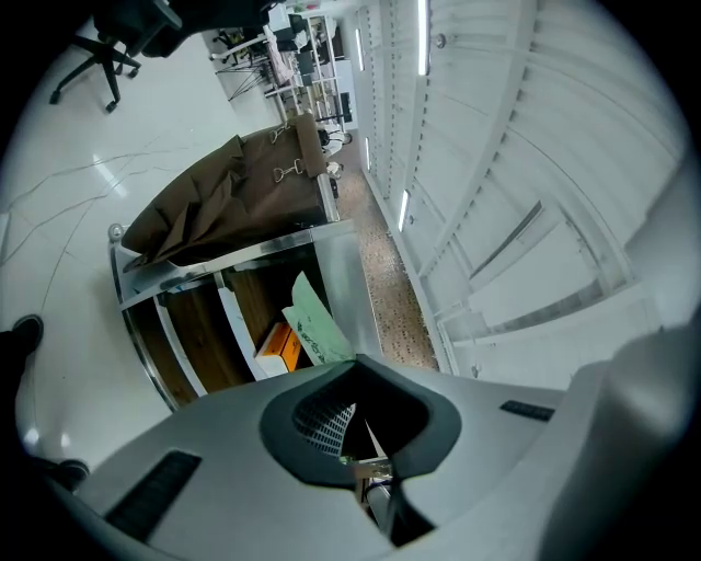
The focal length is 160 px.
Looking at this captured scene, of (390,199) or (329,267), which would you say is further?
(390,199)

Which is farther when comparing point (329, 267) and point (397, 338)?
point (397, 338)

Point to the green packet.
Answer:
(317, 325)

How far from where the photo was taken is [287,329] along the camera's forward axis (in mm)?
449

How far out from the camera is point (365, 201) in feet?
15.989

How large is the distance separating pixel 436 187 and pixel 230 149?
3.167 metres

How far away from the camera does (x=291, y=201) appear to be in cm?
28.7

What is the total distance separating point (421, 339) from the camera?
3479 millimetres

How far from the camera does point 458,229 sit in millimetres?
2348

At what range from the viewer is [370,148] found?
4089mm

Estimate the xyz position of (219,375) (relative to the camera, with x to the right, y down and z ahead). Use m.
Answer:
(-0.500, 0.367, 0.472)

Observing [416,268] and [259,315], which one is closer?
[259,315]

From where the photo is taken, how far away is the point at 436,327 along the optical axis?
3.436m

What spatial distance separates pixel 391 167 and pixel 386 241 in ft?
6.689

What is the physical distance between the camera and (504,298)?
136.6cm

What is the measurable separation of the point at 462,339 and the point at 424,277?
5.822ft

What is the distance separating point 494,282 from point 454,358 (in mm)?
2350

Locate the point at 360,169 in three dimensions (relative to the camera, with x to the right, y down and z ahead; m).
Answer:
(0.301, -3.709, 5.016)
